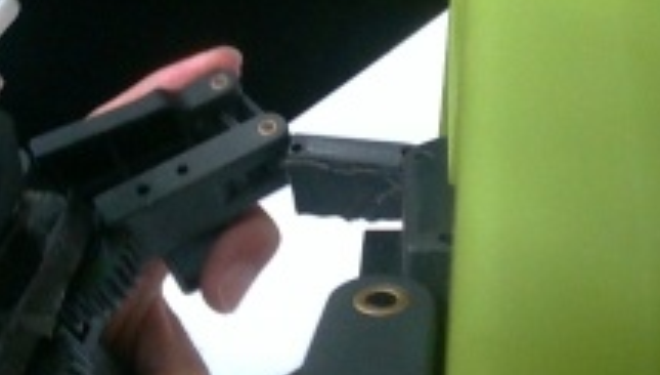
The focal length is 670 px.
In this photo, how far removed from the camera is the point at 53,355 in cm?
15.2

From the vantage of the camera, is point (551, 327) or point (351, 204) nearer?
point (551, 327)

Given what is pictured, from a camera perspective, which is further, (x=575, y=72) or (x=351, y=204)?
(x=351, y=204)

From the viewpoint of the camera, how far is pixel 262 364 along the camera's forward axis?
0.377m

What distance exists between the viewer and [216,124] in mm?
186

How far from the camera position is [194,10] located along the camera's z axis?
1.091 meters

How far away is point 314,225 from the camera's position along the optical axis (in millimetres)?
452

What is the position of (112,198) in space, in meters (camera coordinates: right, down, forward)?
(-0.052, 0.002, 0.168)

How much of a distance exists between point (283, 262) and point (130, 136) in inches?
10.51

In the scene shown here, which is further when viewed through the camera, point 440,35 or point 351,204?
point 440,35

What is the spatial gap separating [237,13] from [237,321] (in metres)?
0.815

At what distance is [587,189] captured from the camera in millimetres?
48

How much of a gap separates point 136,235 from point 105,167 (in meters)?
0.022

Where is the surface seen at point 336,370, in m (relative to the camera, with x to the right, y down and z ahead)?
(0.001, 0.018, 0.065)

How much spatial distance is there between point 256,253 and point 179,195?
0.080 ft

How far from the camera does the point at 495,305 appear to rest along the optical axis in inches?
1.89

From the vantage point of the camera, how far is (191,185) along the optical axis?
0.167 metres

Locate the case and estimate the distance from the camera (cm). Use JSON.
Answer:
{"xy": [584, 195], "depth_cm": 4.8}
